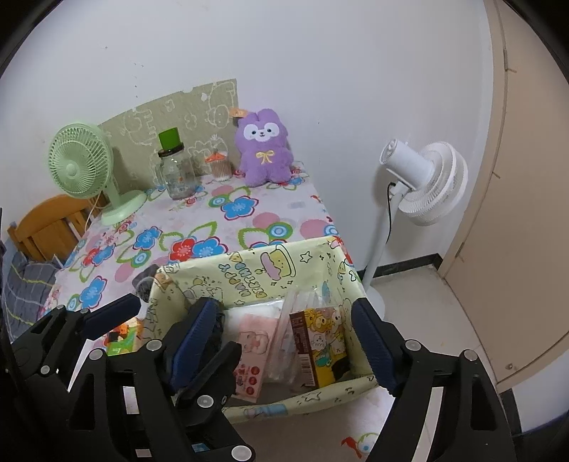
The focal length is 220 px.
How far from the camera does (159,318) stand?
176mm

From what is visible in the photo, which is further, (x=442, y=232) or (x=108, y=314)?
(x=442, y=232)

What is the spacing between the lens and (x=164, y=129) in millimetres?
521

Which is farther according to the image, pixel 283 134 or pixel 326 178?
pixel 326 178

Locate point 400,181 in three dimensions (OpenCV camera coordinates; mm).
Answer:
(354, -188, 572)

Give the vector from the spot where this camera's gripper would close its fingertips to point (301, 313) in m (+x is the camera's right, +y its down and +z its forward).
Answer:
(0.015, 0.023, 0.051)

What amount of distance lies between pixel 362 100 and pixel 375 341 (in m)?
0.698

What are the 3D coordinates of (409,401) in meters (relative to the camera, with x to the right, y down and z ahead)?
(0.038, 0.047, 0.044)

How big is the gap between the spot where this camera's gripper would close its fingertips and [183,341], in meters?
0.068

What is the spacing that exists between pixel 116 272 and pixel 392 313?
1154mm

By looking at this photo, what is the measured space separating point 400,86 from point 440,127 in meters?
0.250

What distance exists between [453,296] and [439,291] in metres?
0.110

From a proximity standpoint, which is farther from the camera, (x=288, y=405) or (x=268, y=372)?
(x=268, y=372)

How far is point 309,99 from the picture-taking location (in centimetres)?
53.2

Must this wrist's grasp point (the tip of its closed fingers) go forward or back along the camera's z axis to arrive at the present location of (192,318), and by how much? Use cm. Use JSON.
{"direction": "back", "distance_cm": 3.7}

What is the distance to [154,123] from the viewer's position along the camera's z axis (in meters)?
0.498

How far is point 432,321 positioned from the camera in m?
0.914

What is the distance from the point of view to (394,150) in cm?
50.2

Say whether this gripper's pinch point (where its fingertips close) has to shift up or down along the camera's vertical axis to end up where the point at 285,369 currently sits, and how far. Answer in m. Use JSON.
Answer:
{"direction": "down", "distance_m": 0.078}

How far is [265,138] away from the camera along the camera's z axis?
49.7 cm

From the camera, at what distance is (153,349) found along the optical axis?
68 mm

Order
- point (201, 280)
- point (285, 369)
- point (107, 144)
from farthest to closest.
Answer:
point (107, 144) → point (201, 280) → point (285, 369)

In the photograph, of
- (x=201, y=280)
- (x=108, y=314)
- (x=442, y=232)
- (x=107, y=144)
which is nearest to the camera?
(x=108, y=314)

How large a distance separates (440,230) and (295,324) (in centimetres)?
118.7

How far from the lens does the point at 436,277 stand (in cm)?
111.4

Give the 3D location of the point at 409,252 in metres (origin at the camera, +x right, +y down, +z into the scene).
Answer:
(0.709, 0.049, 1.085)

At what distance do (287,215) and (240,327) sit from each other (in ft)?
0.863
